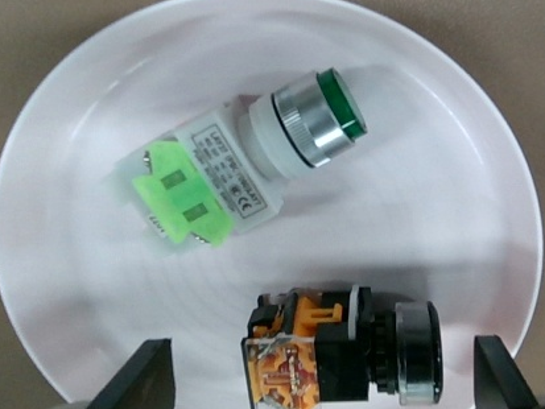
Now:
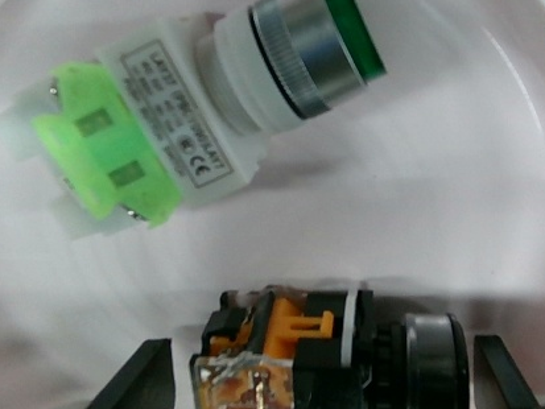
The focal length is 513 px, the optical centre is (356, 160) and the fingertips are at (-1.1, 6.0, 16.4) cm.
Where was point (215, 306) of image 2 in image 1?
[255, 305]
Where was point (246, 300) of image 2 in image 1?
[276, 299]
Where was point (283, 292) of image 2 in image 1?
[303, 292]
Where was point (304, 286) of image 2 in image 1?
[319, 287]
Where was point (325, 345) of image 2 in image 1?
[336, 327]
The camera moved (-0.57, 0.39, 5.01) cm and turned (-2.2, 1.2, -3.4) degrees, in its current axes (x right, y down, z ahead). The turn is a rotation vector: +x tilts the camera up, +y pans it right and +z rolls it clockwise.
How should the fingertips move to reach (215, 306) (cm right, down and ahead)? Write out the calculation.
Match in image 1: (255, 305)
Lens distortion: small
With the camera's turn undone = (255, 305) rotated by (2.2, -1.2, 3.4) degrees = (237, 278)
Shift in y = 278 − 306 = -28 px
Pixels from centre = 278 − 160 = 118 px
Depth = (focal length × move down − pixels from centre × move ahead) / shift = (513 × 0.39 − 118 × 5.01) / (-28) = (200.07 − 591.18) / (-28) = -391.11 / (-28) = 14.0 cm
Right of the camera = (x − centre x) × depth / focal length = (215 − 356) × 14.0 / 513 = -3.8 cm
Down from the camera = (y − centre y) × depth / focal length = (306 − 160) × 14.0 / 513 = 4.0 cm
From the fingertips = (right, down, depth) − fingertips = (-3.8, 4.0, 14.0) − (-1.1, 6.0, 16.4) = (-2.7, -2.0, -2.4) cm
Between the fingers? no
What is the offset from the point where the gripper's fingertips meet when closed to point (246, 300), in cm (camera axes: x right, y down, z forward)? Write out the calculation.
Match in image 1: (276, 299)
Lens distortion: small
With the camera's turn undone = (276, 299) rotated by (2.2, -1.2, 3.4) degrees = (258, 273)
Shift in y = 273 − 300 = -27 px
Pixels from centre = 273 − 160 = 113 px
Depth = (focal length × move down − pixels from centre × move ahead) / shift = (513 × 0.39 − 113 × 5.01) / (-27) = (200.07 − 566.13) / (-27) = -366.06 / (-27) = 13.6 cm
Right of the camera = (x − centre x) × depth / focal length = (246 − 356) × 13.6 / 513 = -2.9 cm
Down from the camera = (y − centre y) × depth / focal length = (300 − 160) × 13.6 / 513 = 3.7 cm
From the fingertips = (right, down, depth) − fingertips = (-2.9, 3.7, 13.6) − (-1.1, 6.0, 16.4) = (-1.8, -2.3, -2.8) cm
Between the fingers? no
